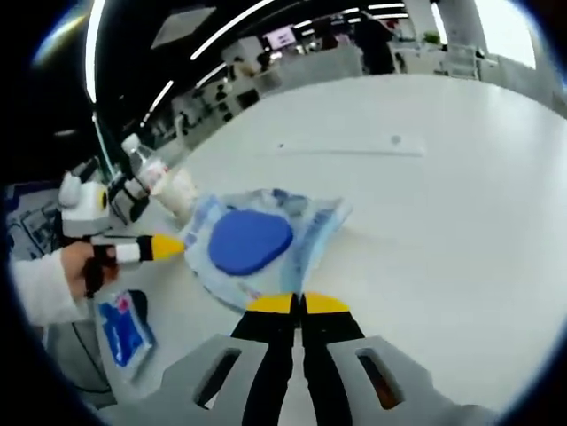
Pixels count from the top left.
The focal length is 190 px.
Q1. Distance of the point at x=175, y=103 from the lens? Give it in cm. Number only.
A1. 345.0

Q2. Give me the depth of the point at x=231, y=295. Give it in cm. Number only.
A2. 15.2

Q3. Find the distance between the point at x=159, y=224 and the camera. Give it in cm. Number only.
A3. 32.9

Q4. What's the distance from my viewpoint to the point at x=164, y=201? Give it in cm. Number only.
A4. 21.5

Q5. The point at x=261, y=304 further away than the point at x=190, y=335? Return a boolean.
A5. false

Q6. Roughly how far is the point at x=175, y=103 from the point at x=261, y=304 in the actual scene? Give it in cm. Number only.
A6. 514.2

Q7. How far would I have to move to get from the point at x=231, y=295 to the point at x=159, y=224 in a straight line? Give it in cm. Number only.
A7. 29.5

Q8. Looking at this photo, what's the depth of the point at x=363, y=100? Give it in cm. Number only.
A8. 36.8

